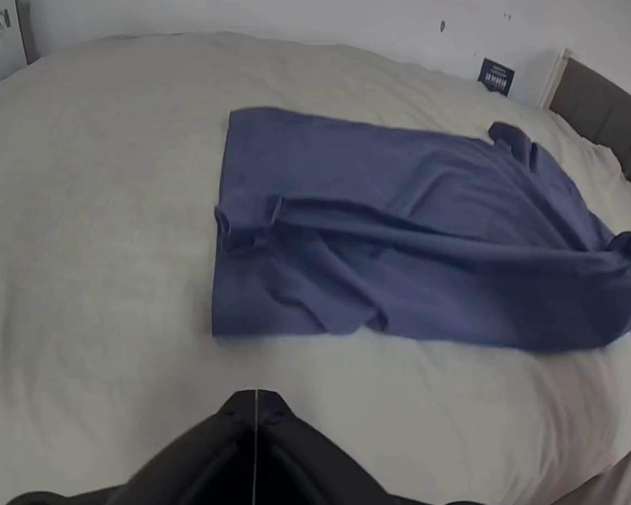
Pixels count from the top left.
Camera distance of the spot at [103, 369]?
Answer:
14.9 centimetres
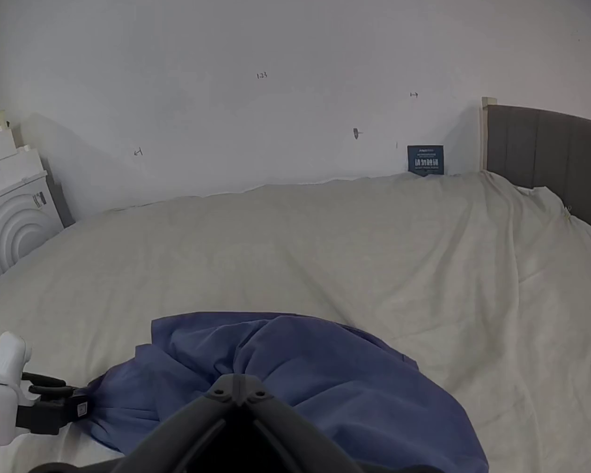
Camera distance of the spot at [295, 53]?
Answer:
91.1 centimetres
